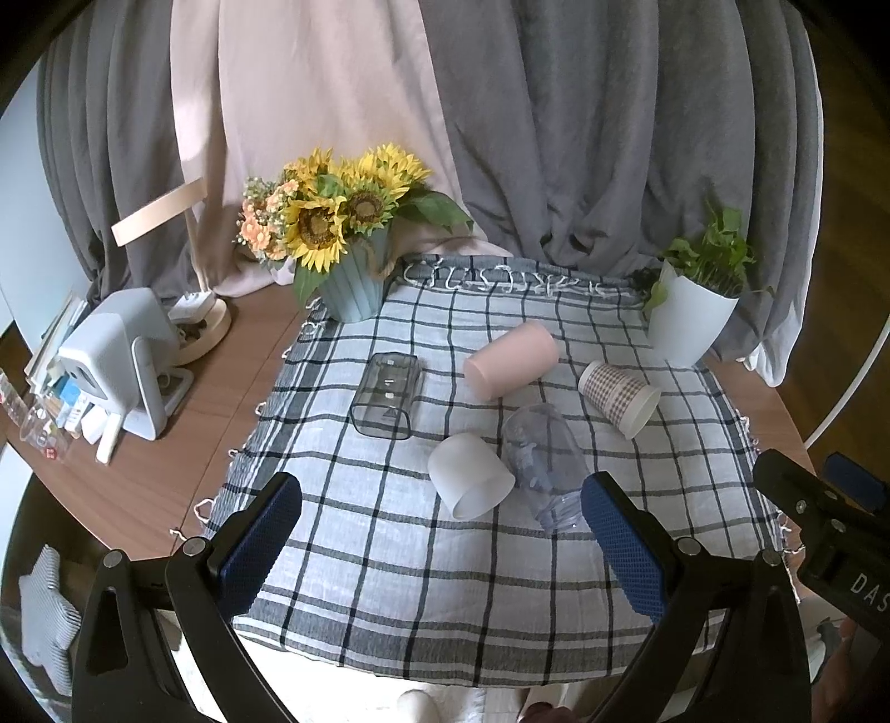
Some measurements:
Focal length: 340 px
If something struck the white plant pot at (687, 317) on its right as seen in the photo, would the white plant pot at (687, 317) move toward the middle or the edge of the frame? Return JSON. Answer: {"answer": "the middle"}
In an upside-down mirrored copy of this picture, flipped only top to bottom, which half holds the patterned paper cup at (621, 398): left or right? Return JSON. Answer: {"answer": "right"}
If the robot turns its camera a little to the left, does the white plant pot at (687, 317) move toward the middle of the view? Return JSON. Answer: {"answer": "no"}
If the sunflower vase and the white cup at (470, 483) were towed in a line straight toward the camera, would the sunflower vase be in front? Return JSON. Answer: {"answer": "no"}
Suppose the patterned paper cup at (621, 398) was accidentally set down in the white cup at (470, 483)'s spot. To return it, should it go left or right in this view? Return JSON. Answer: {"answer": "right"}
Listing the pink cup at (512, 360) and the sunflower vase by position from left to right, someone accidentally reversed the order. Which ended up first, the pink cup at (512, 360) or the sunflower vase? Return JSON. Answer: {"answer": "the pink cup"}
